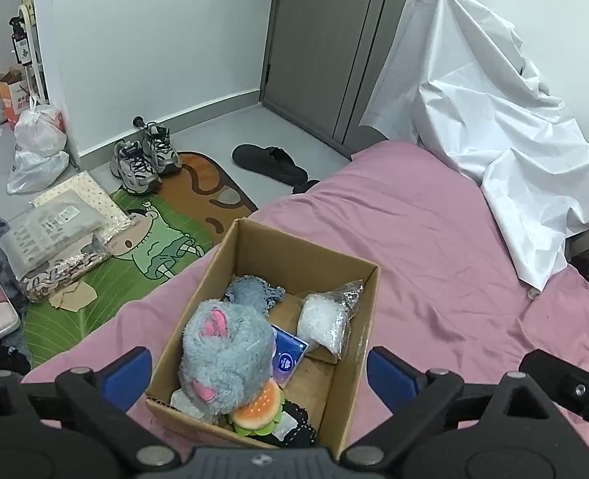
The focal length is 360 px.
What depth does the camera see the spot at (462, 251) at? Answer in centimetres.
About 52.1 cm.
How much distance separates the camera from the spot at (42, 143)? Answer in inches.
37.7 in.
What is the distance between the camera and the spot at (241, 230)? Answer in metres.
It's about 0.363 m away.
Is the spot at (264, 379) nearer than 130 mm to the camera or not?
No.
